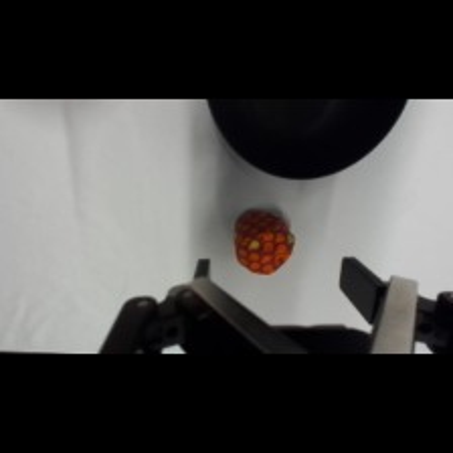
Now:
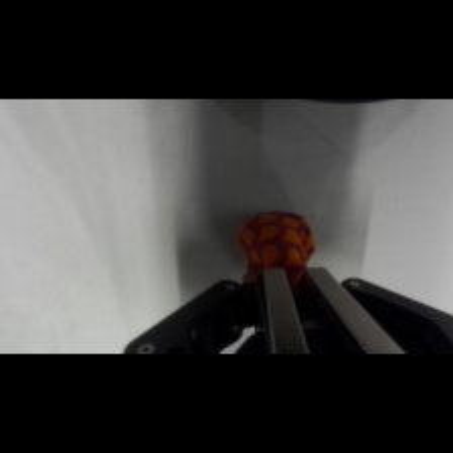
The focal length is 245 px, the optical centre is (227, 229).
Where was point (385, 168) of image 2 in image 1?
[321, 199]
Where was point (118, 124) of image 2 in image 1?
[181, 164]
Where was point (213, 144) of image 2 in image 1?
[229, 178]
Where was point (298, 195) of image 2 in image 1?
[273, 209]
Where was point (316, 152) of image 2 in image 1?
[284, 187]
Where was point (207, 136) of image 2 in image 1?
[227, 174]
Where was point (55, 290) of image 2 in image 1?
[133, 249]
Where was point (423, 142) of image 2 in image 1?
[342, 187]
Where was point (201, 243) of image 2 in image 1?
[217, 230]
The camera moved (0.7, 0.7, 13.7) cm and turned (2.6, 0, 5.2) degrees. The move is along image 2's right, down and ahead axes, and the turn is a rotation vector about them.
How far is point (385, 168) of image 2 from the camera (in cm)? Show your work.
Same point in image 1: (321, 199)
Lens distortion: small
Without the rotation = (321, 199) rotated by (-2.6, 0, -5.2) degrees = (318, 202)
Disparity in x = 318 − 385 = -67 px
Pixels from centre = 318 − 227 = 91 px
Depth = (focal length × move right − pixels from centre × move ahead) / disparity = (245 × 0.7 − 91 × 13.7) / (-67) = (171.5 − 1246.7) / (-67) = -1075.2 / (-67) = 16.0 cm
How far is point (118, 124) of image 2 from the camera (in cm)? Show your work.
Same point in image 1: (181, 164)
Lens distortion: small
Without the rotation = (181, 164) rotated by (-2.6, 0, -5.2) degrees = (176, 180)
Disparity in x = 176 − 118 = 58 px
Pixels from centre = 176 − 227 = -51 px
Depth = (focal length × move right − pixels from centre × move ahead) / disparity = (245 × 0.7 − (-51) × 13.7) / 58 = (171.5 − (-698.7)) / 58 = 870.2 / 58 = 15.0 cm
